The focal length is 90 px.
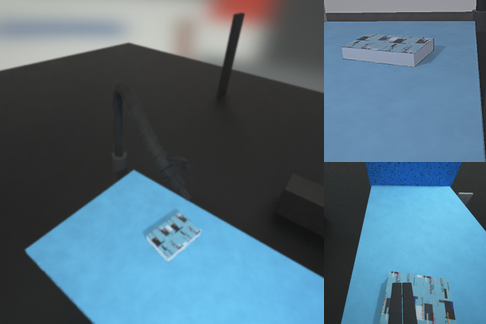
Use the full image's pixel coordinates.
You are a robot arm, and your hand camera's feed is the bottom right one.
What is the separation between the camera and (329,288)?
807 millimetres

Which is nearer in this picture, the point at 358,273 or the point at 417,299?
the point at 417,299

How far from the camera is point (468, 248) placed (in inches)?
17.25

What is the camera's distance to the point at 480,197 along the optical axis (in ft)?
6.640

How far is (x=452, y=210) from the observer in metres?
0.598

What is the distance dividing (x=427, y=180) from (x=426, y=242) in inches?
22.94

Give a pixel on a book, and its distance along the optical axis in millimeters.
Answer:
(425, 298), 275 millimeters

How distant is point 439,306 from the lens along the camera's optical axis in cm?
26.7

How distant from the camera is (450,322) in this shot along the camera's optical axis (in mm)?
249

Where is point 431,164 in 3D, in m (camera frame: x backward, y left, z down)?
(-0.656, -0.184, -0.554)

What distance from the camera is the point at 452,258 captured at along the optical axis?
39.9 centimetres

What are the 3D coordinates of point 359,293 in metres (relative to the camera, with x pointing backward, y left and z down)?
(-0.292, 0.150, 0.165)

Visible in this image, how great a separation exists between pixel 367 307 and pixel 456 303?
281mm

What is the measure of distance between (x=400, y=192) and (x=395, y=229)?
38.1 centimetres

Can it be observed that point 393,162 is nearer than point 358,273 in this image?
No

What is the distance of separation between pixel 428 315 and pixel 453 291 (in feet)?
0.428

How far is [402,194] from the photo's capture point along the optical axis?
66.3 centimetres
